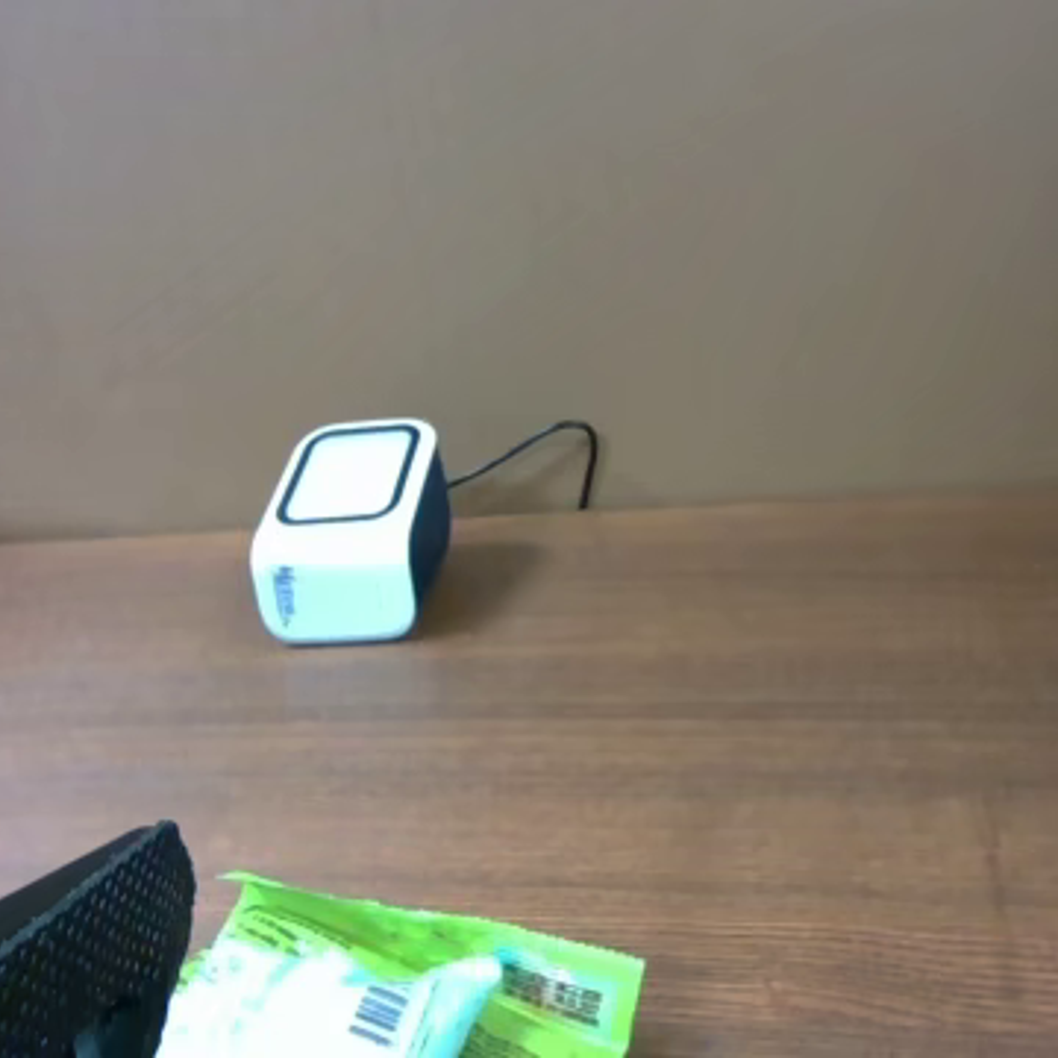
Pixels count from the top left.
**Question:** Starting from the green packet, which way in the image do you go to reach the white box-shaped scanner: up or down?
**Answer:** Up.

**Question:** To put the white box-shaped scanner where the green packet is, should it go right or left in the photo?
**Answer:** Right.

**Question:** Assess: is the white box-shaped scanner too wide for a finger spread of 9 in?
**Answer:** No.

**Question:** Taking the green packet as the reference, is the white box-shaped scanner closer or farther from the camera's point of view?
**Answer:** Farther.

